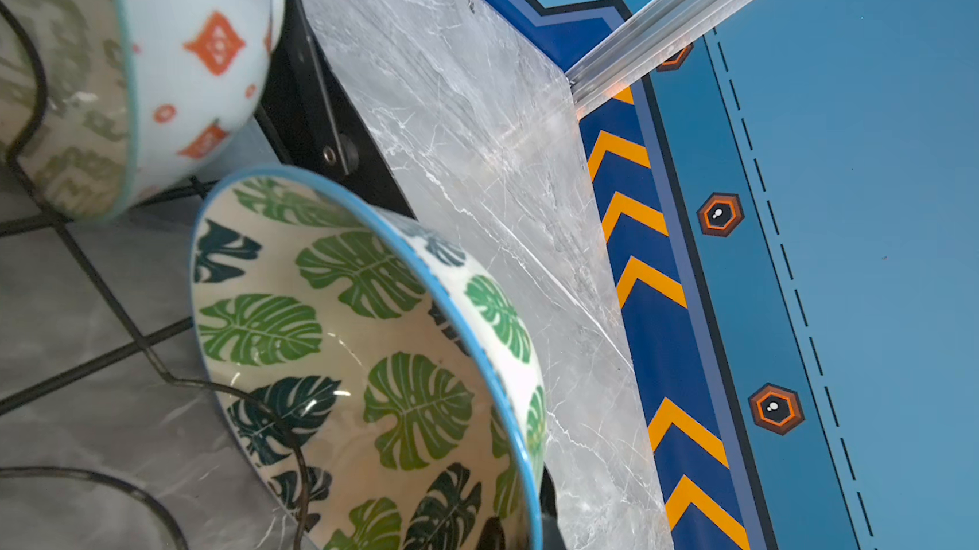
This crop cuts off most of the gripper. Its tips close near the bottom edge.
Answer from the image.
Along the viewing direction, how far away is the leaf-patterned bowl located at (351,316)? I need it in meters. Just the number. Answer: 0.131
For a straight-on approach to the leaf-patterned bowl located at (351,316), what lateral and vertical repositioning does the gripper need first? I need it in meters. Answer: left 0.059 and up 0.030
